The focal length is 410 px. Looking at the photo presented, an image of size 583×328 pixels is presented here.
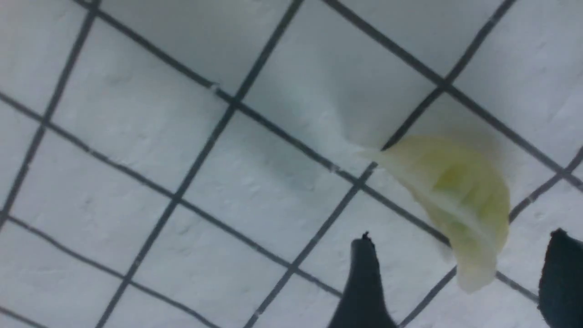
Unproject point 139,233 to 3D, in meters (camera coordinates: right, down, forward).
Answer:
(-0.059, 0.023, 0.152)

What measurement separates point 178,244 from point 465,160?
104mm

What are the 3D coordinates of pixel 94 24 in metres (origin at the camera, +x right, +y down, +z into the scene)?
(-0.061, -0.044, 0.124)

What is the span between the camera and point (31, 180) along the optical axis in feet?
0.478

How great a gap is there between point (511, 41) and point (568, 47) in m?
0.016

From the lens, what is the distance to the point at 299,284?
0.156 meters

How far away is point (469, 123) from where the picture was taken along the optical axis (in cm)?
12.8

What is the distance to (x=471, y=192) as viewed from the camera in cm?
13.1

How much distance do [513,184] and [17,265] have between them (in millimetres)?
183

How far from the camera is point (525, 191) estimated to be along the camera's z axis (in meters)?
0.136

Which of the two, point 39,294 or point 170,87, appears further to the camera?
point 39,294

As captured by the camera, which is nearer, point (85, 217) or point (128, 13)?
point (128, 13)

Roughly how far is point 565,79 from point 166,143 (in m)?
0.124

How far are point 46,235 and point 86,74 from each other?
0.065 m

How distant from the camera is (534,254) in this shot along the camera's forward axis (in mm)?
145

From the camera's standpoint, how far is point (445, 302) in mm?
155

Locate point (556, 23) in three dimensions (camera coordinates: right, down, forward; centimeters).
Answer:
(7.2, -4.2, 11.6)

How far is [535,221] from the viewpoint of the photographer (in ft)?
0.458

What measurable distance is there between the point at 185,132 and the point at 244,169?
2.3 centimetres

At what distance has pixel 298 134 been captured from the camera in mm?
133

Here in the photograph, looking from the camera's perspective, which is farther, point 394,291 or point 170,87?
point 394,291
